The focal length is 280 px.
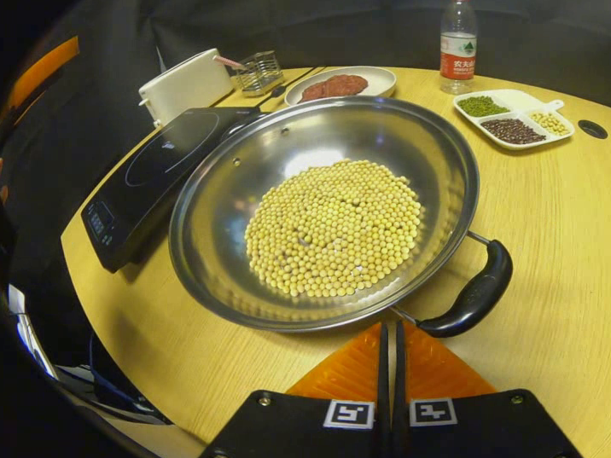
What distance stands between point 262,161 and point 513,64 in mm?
501

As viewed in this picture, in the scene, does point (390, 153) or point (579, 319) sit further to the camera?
point (390, 153)

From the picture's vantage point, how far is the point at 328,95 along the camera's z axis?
0.42 meters

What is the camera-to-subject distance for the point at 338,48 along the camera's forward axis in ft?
1.69

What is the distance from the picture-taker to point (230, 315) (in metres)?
0.17

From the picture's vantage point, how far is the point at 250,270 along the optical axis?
24.3 centimetres

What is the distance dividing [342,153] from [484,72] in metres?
0.40

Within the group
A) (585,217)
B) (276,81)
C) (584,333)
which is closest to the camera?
(584,333)

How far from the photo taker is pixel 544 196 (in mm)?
199

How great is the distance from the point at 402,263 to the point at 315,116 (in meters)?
0.21

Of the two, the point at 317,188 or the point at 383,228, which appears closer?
the point at 383,228

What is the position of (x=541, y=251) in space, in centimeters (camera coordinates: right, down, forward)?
(20.0, 2.6, 17.1)

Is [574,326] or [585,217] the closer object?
[574,326]

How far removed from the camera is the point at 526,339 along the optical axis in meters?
0.14

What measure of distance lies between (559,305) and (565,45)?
51.6cm

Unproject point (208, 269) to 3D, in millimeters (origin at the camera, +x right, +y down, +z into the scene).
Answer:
(-85, 39, 224)

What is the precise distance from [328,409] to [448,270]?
171 millimetres

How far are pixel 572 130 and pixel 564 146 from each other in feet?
0.11

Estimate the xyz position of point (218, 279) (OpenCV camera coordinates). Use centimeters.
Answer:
(-7.5, 4.7, 22.0)

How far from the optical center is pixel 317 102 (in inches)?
11.18

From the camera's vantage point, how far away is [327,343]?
19.8 cm

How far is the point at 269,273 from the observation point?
0.24 metres

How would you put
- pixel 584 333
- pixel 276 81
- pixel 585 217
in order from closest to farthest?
pixel 584 333 < pixel 585 217 < pixel 276 81
